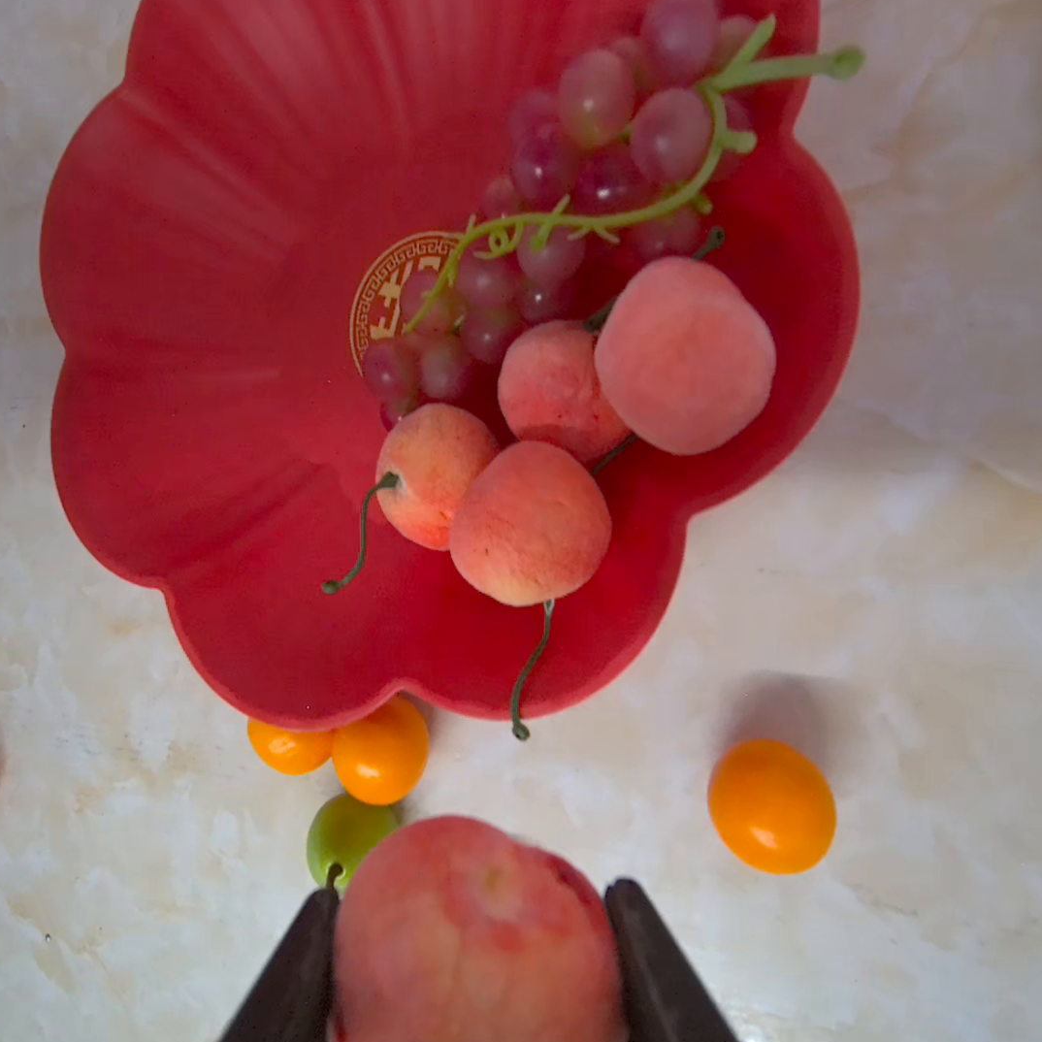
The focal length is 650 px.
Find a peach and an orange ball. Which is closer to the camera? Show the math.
Peach: at (477, 1033), depth ≈ 7.1 cm
Orange ball: at (768, 791), depth ≈ 17.4 cm
Comparison: 7.1 < 17.4
Answer: peach
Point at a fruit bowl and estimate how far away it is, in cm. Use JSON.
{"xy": [283, 160], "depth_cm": 24.2}
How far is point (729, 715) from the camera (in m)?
0.201
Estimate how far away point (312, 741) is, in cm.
21.8
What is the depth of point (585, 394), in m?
0.175
